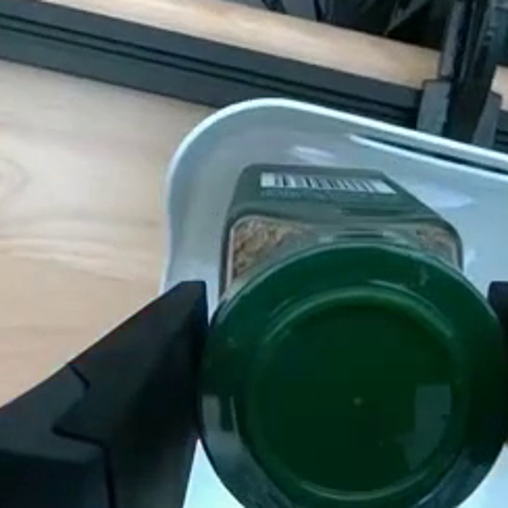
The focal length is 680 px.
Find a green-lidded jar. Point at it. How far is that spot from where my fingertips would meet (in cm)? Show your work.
Where the fingertips would meet: at (353, 305), depth ≈ 10.9 cm
Green-lidded jar: at (354, 346), depth ≈ 8.9 cm
Ahead = object depth − fingertip depth = 8.9 − 10.9 = -2.0 cm
Right of the fingertips ≈ -0.2 cm
Down from the fingertips ≈ 0.2 cm
Total distance = √(ahead² + right² + down²) = √((-2.0)² + (-0.2)² + 0.2²) = 2.0 cm
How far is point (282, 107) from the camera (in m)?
0.151
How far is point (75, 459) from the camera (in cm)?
5.4
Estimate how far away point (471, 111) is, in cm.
20.8
